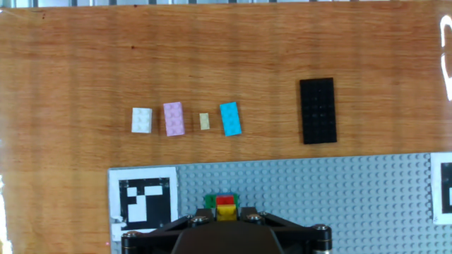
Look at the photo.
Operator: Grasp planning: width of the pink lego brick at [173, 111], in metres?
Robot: 0.017
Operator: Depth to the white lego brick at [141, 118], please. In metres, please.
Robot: 0.307
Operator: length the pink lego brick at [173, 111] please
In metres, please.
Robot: 0.031
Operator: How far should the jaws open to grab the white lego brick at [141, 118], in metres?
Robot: 0.018
